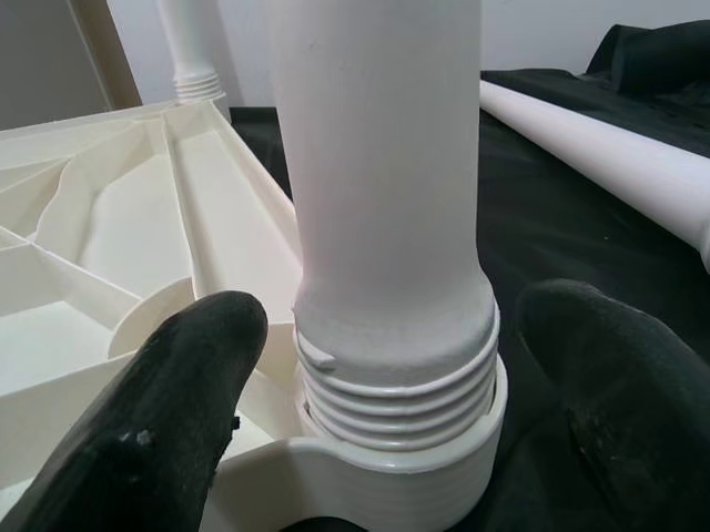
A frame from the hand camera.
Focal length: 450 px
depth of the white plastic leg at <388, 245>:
0.075 m
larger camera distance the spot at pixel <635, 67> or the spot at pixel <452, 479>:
the spot at pixel <635, 67>
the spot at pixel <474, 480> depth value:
0.095 m
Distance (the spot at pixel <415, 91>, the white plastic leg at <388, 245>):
0.025 m
